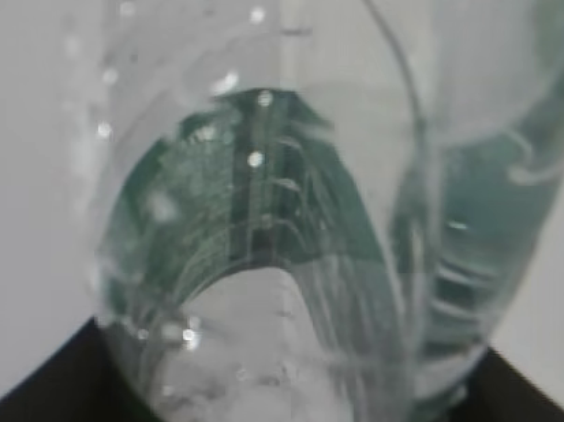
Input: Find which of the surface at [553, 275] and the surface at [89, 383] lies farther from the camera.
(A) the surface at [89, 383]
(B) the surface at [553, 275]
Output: (B) the surface at [553, 275]
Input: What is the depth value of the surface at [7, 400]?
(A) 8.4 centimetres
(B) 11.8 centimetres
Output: (A) 8.4 centimetres
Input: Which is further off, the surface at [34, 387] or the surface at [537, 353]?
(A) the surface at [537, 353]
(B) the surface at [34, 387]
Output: (A) the surface at [537, 353]
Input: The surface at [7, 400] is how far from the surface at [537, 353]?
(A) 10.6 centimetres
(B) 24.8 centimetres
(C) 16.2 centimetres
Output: (B) 24.8 centimetres
